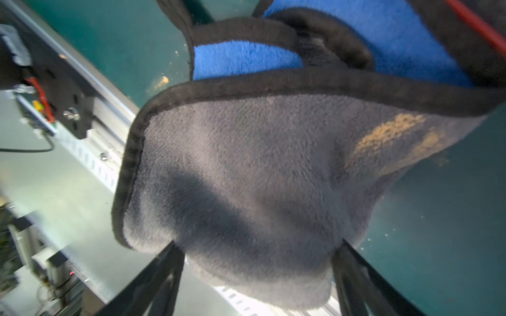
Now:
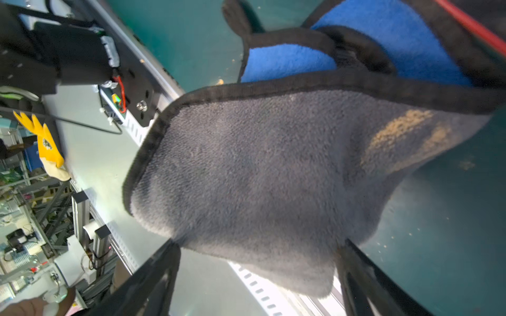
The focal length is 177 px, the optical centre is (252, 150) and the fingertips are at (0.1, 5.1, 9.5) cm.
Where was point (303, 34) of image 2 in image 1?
[255, 25]
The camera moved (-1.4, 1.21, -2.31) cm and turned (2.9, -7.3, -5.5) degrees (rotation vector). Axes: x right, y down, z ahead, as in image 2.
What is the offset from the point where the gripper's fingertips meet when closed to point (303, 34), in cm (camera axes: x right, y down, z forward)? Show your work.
Same point in image 1: (255, 25)
Lens distortion: small
Corrected for the turn = (255, 25) rotated by (-2.9, 7.3, 5.5) degrees = (289, 38)
Shift in x = 289 − 303 = -14 px
Pixels from centre = 289 − 252 = 37 px
Depth = (focal length × move right − pixels from centre × move ahead) ÷ shift = (177 × (-1.4) − 37 × (-2.31)) ÷ (-14) = (-247.8 − (-85.47)) ÷ (-14) = -162.33 ÷ (-14) = 11.6 cm
Right of the camera ≈ 3.4 cm
Down from the camera ≈ -7.1 cm
Offset = (right, down, depth) − fingertips = (3.4, -7.1, 11.6) − (0.1, 5.1, 9.5) = (3.3, -12.2, 2.1) cm
Would closing now pinch that exact spot? no
